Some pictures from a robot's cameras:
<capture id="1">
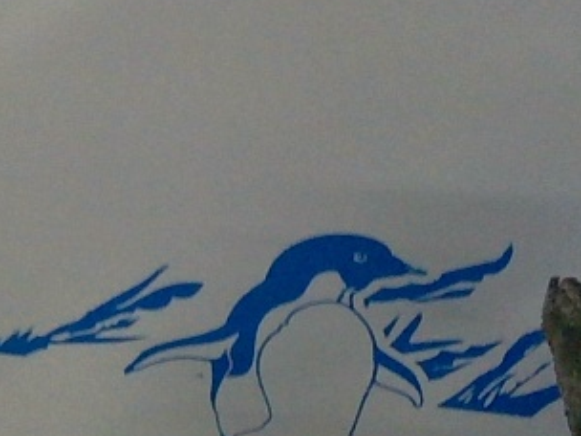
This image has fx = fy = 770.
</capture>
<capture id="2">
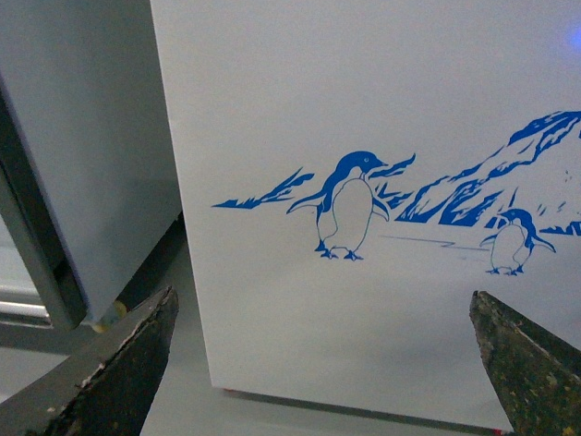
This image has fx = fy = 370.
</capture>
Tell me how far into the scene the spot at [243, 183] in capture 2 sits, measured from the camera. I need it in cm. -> 35.3
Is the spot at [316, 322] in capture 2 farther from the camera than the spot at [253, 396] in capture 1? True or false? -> True
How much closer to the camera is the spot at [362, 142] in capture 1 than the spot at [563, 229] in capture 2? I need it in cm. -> 10.1
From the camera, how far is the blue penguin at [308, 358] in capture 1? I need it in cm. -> 27.3
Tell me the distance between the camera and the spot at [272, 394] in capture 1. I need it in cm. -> 28.5
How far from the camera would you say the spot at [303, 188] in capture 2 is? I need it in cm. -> 34.6
